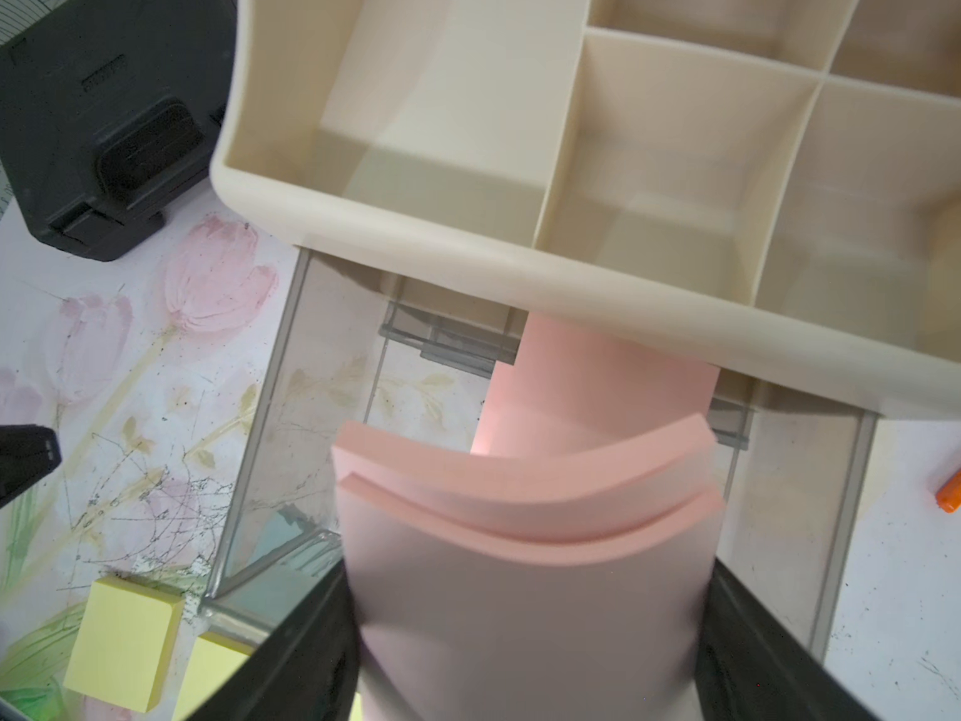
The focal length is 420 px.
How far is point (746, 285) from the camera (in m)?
0.101
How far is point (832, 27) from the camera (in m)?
0.090
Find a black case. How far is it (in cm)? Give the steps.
Location: (102, 101)
Opposite edges: (58, 6), (186, 191)
Apparent size = sqrt((186 - 58)^2 + (191 - 6)^2) = 225 px
True size ≈ 18.7 cm
Distance = focal length * true size / apparent size = 420 * 18.7 / 225 = 34.9 cm
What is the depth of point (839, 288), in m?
0.114
